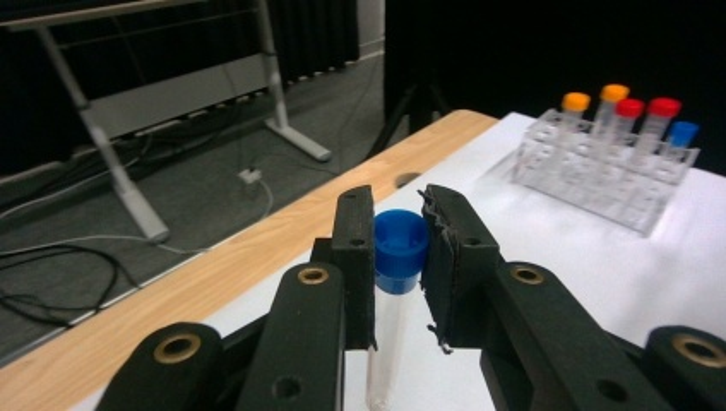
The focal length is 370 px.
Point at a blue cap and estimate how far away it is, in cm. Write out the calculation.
Position in the image: (399, 226)
Edges: (401, 209), (401, 293)
Apparent size = 293 − 209 = 84 px
Actual size ≈ 2.3 cm
Distance from the camera = focal length × actual size ÷ apparent size = 370 × 2.3 ÷ 84 = 10.1 cm
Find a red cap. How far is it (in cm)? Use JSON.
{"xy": [663, 107], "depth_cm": 35.1}
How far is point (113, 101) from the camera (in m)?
1.366
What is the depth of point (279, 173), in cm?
162.0
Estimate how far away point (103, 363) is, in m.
0.317
